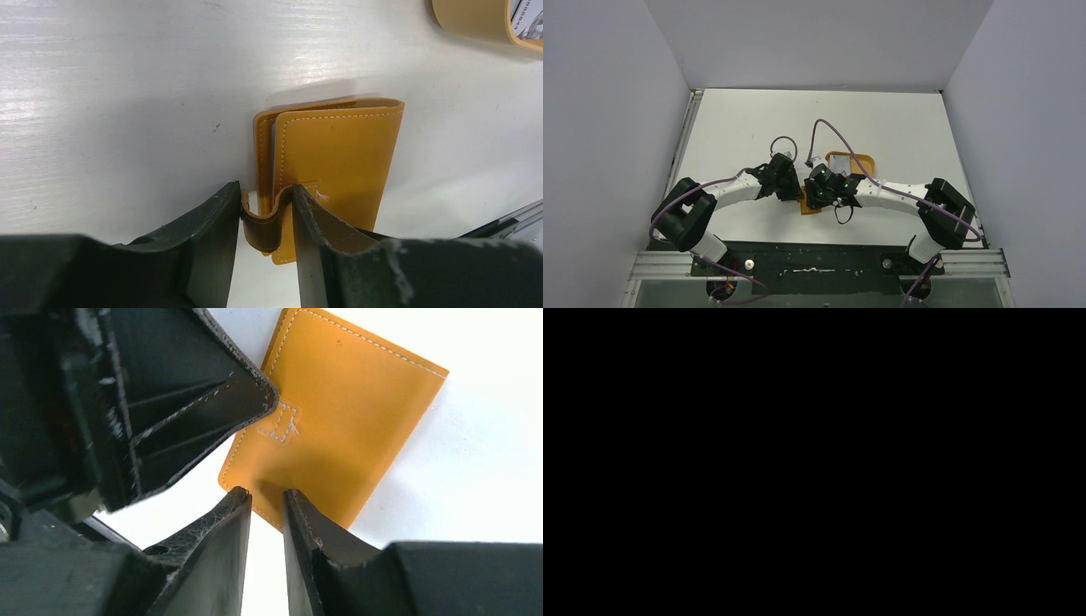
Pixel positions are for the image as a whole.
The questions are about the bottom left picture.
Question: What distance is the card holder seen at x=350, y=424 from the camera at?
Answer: 14.2 cm

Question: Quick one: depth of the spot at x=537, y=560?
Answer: 3.3 cm

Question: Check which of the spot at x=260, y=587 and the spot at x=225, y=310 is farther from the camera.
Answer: The spot at x=260, y=587

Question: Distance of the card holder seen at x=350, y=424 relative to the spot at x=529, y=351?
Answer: 7.6 cm

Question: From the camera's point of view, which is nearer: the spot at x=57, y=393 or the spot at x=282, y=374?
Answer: The spot at x=57, y=393

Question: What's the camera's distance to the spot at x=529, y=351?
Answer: 12.4 cm

